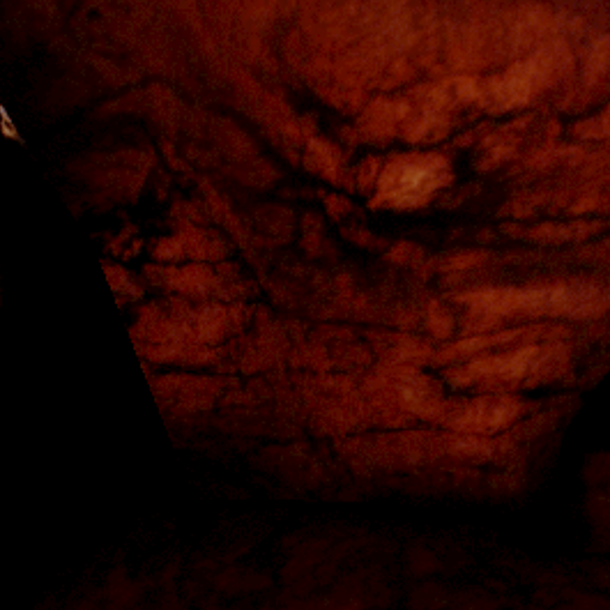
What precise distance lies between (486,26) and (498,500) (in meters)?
4.33

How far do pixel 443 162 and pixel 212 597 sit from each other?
13.2ft

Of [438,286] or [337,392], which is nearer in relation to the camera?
[438,286]

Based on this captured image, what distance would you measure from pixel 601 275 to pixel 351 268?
85.0 inches

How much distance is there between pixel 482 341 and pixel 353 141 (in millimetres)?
2006

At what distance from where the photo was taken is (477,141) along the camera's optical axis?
18.1 feet

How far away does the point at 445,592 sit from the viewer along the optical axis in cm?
576

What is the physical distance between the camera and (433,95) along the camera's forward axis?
5.40 m

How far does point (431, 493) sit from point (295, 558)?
1.56 m

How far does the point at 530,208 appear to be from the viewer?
5.70 meters

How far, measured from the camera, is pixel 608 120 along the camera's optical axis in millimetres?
5525

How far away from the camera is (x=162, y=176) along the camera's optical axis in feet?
21.1

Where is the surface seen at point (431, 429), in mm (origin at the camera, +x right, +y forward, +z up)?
(1193, 6776, -1161)

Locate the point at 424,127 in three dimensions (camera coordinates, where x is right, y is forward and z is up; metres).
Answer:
(0.91, 5.50, 1.32)

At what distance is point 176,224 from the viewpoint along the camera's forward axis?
6595 mm

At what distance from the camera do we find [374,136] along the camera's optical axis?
555 centimetres

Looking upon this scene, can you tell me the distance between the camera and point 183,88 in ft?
20.1

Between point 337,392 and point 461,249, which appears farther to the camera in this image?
point 337,392

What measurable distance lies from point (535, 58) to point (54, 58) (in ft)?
13.0

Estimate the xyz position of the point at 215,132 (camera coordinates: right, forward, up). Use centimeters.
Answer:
(-73, 621, 143)
